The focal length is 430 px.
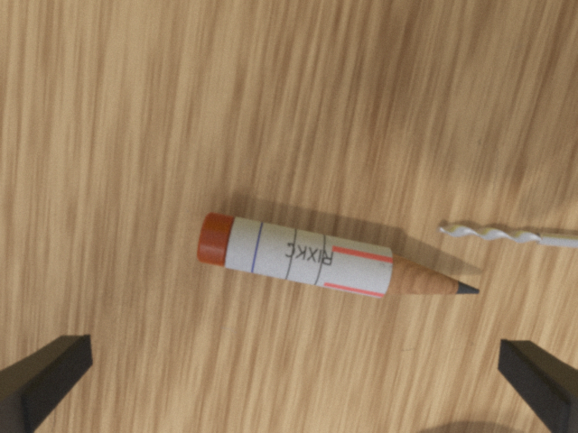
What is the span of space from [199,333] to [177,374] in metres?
0.021

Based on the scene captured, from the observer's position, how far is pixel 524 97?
0.503ft

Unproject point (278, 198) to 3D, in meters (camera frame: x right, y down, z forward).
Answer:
(-0.004, -0.007, 0.161)

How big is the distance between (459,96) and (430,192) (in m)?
0.036

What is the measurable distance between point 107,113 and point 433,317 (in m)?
0.145

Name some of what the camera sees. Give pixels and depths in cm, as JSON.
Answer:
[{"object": "marker", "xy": [317, 259], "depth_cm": 14.7}]

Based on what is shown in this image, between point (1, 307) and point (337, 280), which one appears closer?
point (337, 280)

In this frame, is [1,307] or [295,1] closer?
[295,1]

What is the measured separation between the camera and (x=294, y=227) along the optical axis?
163 millimetres

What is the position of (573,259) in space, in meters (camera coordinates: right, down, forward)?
(0.109, 0.017, 0.165)

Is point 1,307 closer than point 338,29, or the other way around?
point 338,29

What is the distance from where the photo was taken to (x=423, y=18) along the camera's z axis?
0.148 metres

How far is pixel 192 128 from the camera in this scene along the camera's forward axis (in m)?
0.156

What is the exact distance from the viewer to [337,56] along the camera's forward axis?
15.1 cm

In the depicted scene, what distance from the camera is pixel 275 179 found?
6.27 inches

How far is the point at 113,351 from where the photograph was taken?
17.4cm

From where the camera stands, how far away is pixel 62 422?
180 mm

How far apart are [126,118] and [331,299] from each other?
0.102 m
